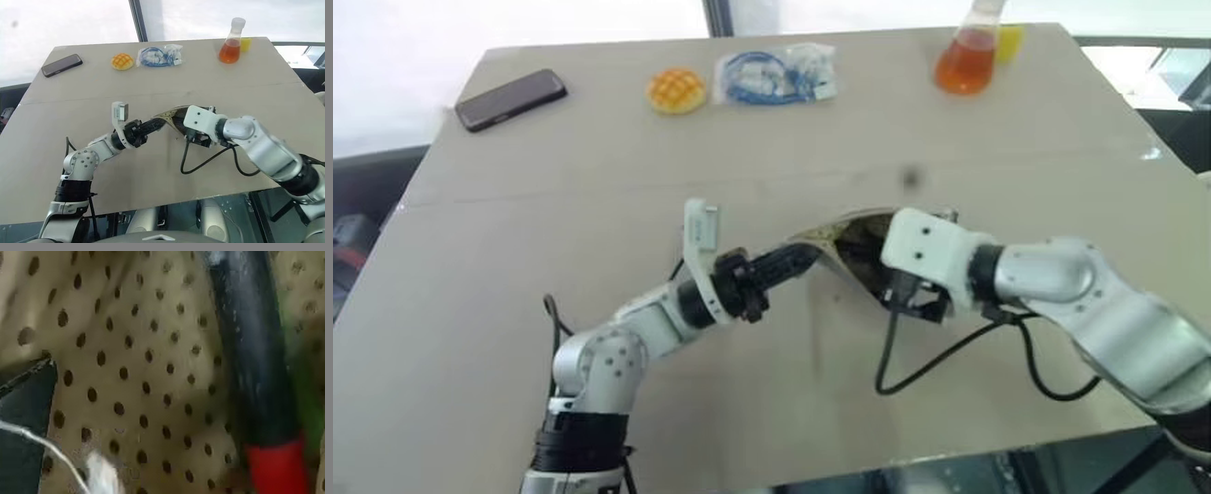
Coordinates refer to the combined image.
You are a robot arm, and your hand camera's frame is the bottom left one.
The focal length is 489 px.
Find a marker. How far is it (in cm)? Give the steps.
Pixel: (241, 318)
Opposite edges: (220, 328), (279, 317)
Size in the image = √((279 - 220)² + (328 - 317)²) = 60 px
Real size ≈ 1.9 cm
Depth = focal length · real size / size in the image = 489 · 1.9 / 60 = 15.5 cm
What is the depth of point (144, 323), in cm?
14.3
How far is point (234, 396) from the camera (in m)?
0.153
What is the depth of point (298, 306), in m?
0.158
